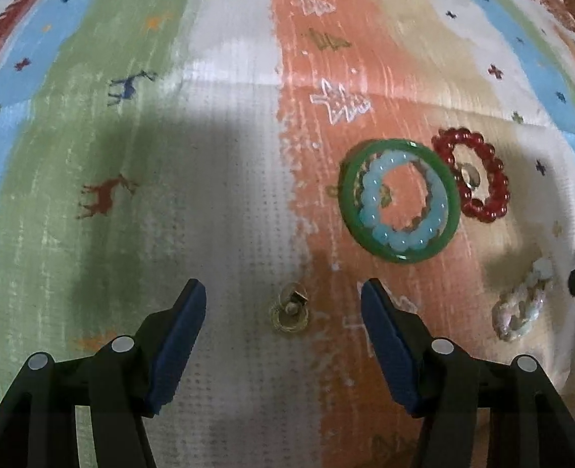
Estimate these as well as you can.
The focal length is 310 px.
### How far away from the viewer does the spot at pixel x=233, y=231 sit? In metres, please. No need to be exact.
0.15

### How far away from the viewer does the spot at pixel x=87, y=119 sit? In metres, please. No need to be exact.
0.16

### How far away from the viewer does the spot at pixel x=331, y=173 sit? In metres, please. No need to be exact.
0.17

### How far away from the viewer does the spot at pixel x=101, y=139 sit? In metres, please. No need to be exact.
0.16

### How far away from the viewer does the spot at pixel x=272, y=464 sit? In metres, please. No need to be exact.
0.12

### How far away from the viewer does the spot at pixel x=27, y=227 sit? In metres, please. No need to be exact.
0.13

